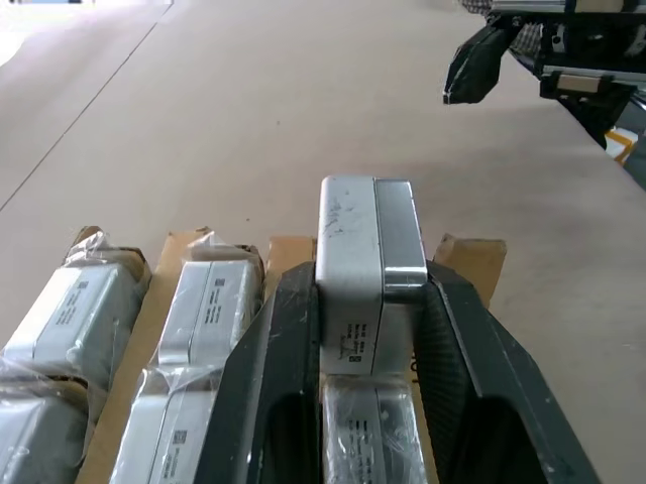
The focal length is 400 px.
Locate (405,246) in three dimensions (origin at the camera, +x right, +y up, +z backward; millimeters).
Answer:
(17, -1, -83)

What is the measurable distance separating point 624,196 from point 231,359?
0.257 meters

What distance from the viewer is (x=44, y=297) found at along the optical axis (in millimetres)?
135

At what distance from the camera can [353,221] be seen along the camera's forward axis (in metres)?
0.089

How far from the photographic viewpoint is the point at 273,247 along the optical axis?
15.7 centimetres

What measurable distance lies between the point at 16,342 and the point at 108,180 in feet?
0.496

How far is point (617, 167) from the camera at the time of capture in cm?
25.1

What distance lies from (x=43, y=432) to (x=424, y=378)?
102mm

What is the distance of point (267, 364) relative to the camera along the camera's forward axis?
6.2cm

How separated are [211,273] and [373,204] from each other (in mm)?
71

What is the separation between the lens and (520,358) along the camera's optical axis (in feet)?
0.205

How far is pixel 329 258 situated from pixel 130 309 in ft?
0.325

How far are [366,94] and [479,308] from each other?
10.93 inches

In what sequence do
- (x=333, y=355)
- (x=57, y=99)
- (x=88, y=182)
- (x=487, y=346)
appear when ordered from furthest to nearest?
(x=57, y=99)
(x=88, y=182)
(x=333, y=355)
(x=487, y=346)

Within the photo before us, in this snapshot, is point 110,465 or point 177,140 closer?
point 110,465

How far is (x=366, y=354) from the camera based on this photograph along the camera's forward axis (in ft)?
0.307

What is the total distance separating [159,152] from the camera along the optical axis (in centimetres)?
26.8

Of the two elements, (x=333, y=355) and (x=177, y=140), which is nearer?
(x=333, y=355)

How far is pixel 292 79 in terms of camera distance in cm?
33.6

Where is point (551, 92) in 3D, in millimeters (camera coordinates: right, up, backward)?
(122, 81, -212)

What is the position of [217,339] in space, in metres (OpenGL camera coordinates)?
(-0.032, -0.029, -0.120)

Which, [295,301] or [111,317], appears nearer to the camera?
[295,301]

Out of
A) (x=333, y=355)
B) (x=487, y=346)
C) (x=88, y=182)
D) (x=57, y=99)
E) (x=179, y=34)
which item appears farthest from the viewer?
(x=179, y=34)
